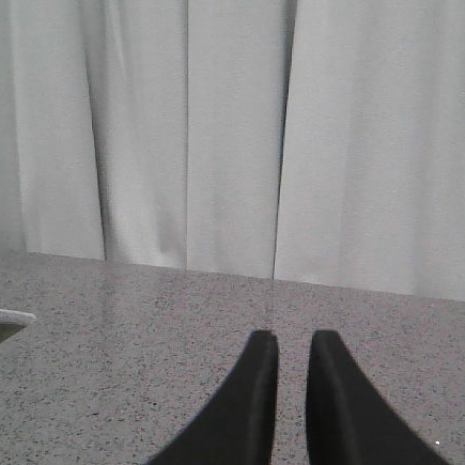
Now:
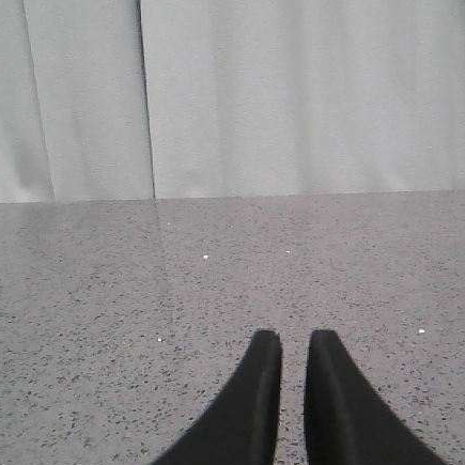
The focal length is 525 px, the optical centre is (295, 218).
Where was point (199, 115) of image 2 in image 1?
[325, 210]
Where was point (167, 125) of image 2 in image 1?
[295, 215]
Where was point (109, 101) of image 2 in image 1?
[247, 188]
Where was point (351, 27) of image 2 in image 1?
out of view
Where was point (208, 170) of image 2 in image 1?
[326, 260]
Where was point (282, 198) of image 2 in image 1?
[394, 296]
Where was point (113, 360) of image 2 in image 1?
out of view
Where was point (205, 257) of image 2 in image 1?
hidden
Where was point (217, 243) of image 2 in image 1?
hidden
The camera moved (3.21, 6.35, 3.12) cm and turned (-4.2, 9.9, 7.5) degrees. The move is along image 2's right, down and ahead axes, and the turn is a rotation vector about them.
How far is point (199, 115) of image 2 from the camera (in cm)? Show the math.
Match in image 1: (325, 210)
Lens distortion: small
With the camera's turn undone = (325, 210) rotated by (4.2, -9.9, -7.5) degrees = (230, 173)
Shift in y = 173 - 115 = 58 px
Pixels from centre = 173 - 218 = -45 px
Depth = (focal length · move down - pixels from centre · move ahead) / shift = (525 · 6.35 - (-45) · 3.12) / 58 = (3333.75 - (-140.4)) / 58 = 3474.15 / 58 = 59.9 cm
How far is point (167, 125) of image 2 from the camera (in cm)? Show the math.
Match in image 1: (295, 215)
Lens distortion: small
With the camera's turn undone = (295, 215) rotated by (4.2, -9.9, -7.5) degrees = (200, 182)
Shift in y = 182 - 125 = 57 px
Pixels from centre = 182 - 218 = -36 px
Depth = (focal length · move down - pixels from centre · move ahead) / shift = (525 · 6.35 - (-36) · 3.12) / 57 = (3333.75 - (-112.32)) / 57 = 3446.07 / 57 = 60.5 cm
